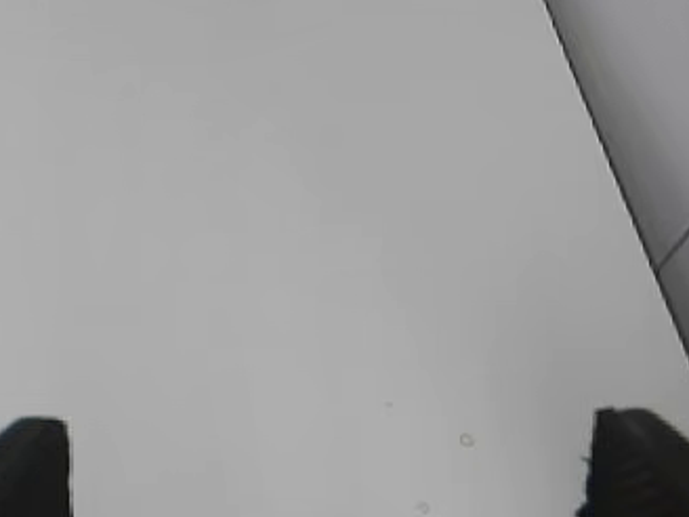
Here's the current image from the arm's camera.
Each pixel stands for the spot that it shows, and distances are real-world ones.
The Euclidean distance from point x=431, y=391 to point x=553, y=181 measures 15cm.
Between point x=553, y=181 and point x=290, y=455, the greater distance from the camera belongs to point x=553, y=181.
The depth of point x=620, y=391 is 45cm.
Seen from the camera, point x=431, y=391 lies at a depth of 43cm.
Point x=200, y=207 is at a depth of 46cm.
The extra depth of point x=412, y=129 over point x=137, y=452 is 14cm.
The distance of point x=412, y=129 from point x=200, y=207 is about 12cm.
